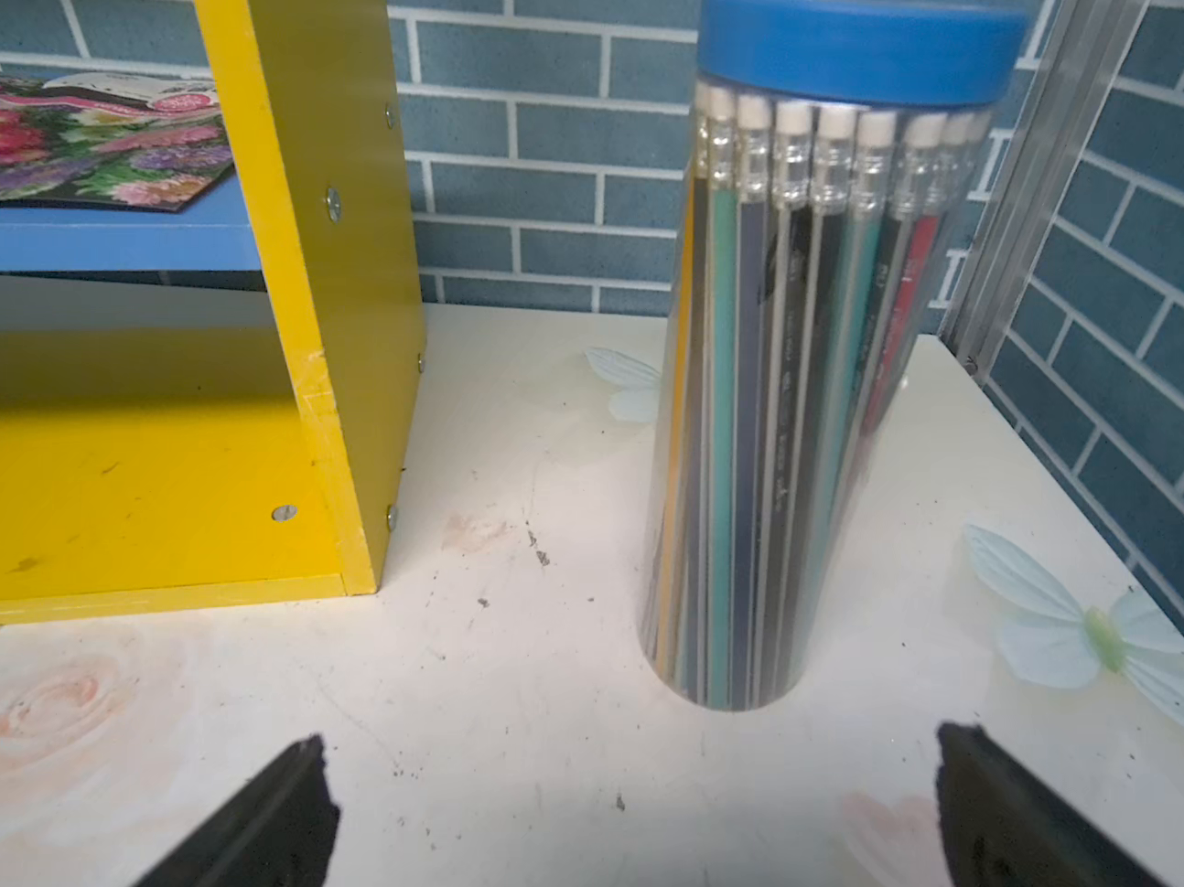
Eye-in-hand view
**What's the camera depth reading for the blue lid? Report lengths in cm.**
Close to 11.2cm.

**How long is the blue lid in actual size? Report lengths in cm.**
About 6.1cm.

